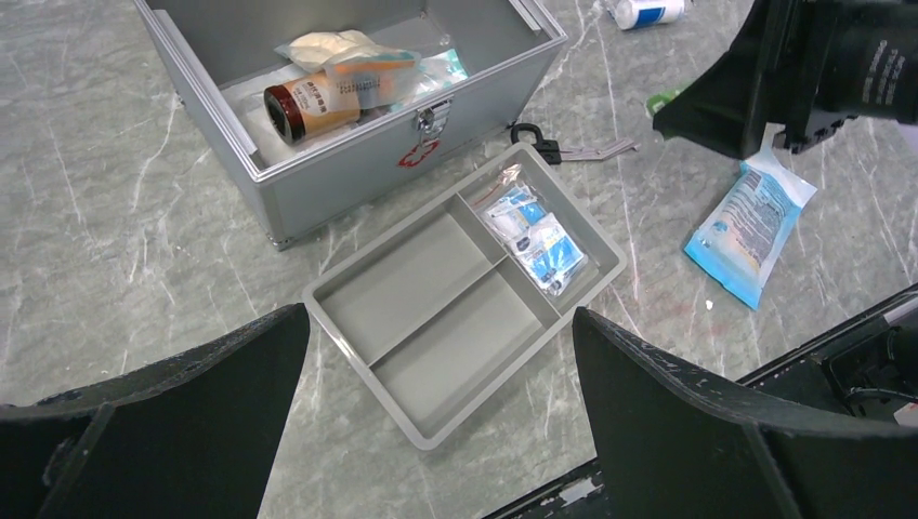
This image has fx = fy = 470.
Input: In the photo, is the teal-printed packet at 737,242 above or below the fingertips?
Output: Above.
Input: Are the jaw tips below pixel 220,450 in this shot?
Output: No.
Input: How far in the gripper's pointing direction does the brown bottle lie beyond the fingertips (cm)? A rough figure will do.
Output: 23
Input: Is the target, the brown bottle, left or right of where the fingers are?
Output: left
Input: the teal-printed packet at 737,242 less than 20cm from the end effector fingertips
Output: No.
